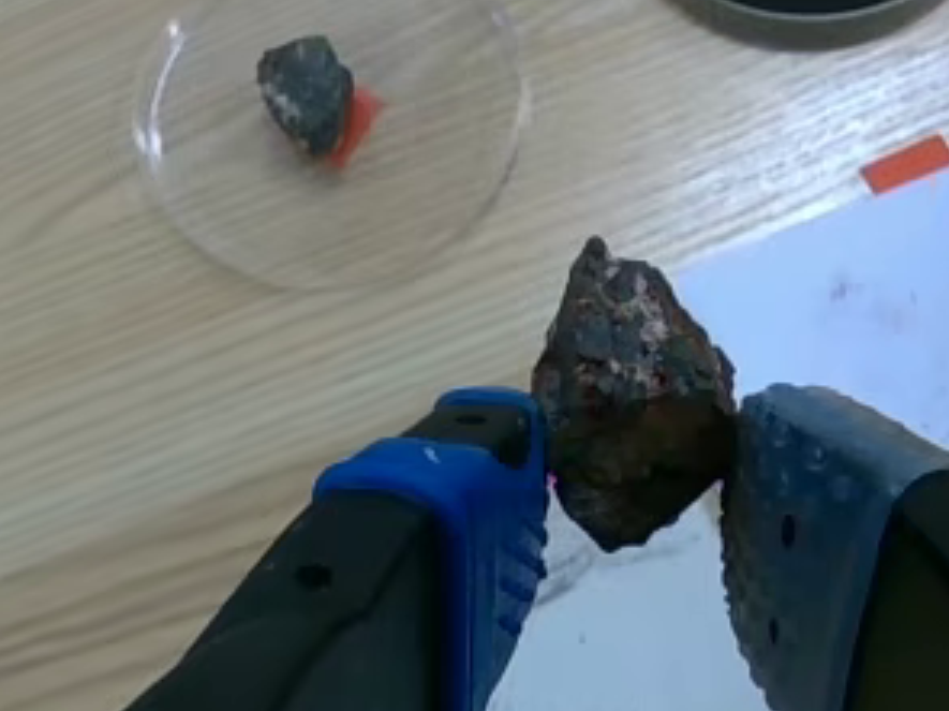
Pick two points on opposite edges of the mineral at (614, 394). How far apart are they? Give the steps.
Real size ≈ 2.1 cm
Opposite edges: (547, 447), (699, 328)
Apparent size = √((699 - 547)² + (447 - 328)²) = 193 px
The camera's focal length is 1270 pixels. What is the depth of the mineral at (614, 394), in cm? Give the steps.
Depth = focal length · real size / apparent size = 1270 · 2.1 / 193 = 13.8 cm
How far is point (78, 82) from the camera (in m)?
0.307
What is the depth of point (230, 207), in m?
0.293
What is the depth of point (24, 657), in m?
0.270
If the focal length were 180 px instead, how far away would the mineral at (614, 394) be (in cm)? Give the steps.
Depth = focal length · real size / apparent size = 180 · 2.1 / 193 = 2.0 cm
